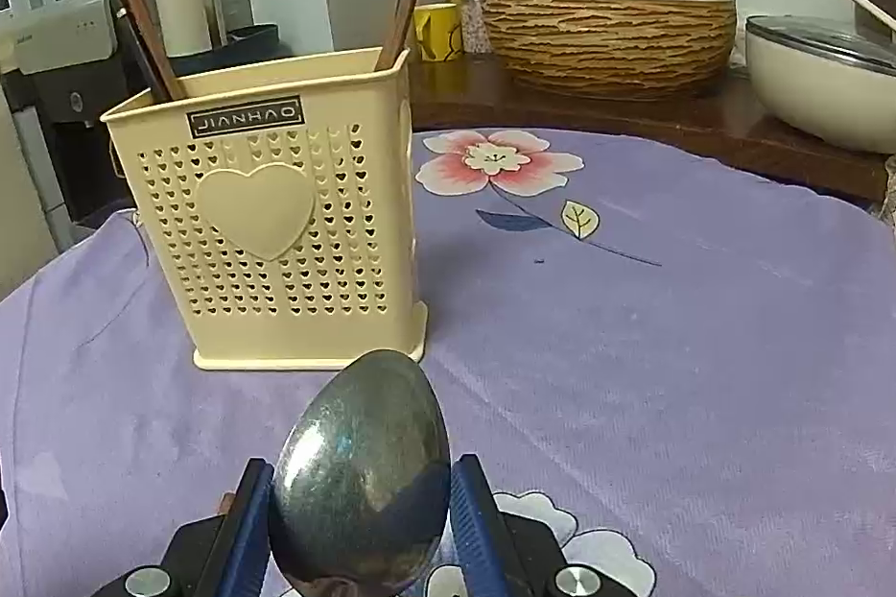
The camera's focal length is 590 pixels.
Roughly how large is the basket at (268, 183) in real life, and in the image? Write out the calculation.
Actual span ~ 16.7 cm
Edge pixels: (251, 65), (287, 368)
Apparent span = sqrt((287 - 251)**2 + (368 - 65)**2) = 305 px
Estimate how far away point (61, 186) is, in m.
0.982
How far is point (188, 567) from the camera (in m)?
0.084
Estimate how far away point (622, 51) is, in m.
0.614
